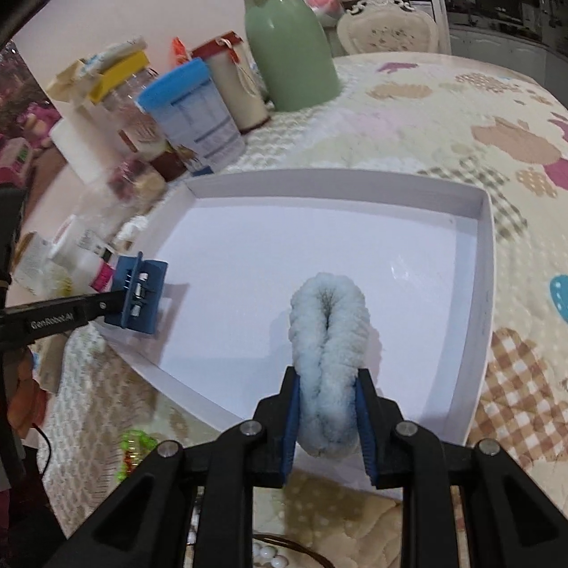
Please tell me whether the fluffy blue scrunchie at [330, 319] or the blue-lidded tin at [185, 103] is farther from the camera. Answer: the blue-lidded tin
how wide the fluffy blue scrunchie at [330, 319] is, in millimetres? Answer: 27 mm
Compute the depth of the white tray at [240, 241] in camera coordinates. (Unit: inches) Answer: 9.6 in
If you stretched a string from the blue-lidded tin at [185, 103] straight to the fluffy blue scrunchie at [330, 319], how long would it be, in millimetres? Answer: 337 mm
